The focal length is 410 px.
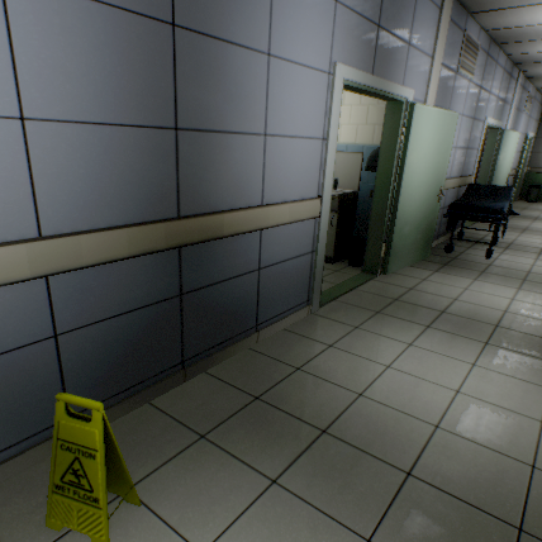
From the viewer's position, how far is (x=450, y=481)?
6.66 feet

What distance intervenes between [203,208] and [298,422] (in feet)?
4.74

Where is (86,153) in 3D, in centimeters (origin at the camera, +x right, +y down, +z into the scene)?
(-86, -54, 189)

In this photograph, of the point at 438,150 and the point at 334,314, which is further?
the point at 438,150

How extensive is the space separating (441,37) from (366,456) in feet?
16.6

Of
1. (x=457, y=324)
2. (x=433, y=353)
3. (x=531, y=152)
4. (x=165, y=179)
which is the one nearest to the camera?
(x=165, y=179)

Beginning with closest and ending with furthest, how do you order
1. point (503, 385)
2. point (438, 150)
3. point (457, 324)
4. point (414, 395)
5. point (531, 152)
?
point (414, 395) < point (503, 385) < point (457, 324) < point (438, 150) < point (531, 152)

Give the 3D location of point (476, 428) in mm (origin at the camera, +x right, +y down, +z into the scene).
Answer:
(1249, 968, 2462)

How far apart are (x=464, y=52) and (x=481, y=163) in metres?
4.25

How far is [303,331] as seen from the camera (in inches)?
144

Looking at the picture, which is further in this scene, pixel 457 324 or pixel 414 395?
pixel 457 324

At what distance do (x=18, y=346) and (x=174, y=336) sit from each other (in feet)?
3.15

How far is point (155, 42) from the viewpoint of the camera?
2.07 m

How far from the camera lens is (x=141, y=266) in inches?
89.1

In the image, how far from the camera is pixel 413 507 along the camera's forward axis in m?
1.86

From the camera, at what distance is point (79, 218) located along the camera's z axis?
1914mm

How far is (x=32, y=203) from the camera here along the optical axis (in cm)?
173

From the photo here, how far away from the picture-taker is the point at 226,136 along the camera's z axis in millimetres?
2601

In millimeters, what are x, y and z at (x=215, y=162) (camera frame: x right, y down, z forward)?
(-350, -667, 2577)

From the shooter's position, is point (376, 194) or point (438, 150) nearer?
point (376, 194)

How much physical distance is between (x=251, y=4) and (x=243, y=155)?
85cm

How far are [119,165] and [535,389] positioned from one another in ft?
10.2

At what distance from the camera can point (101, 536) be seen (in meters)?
1.54
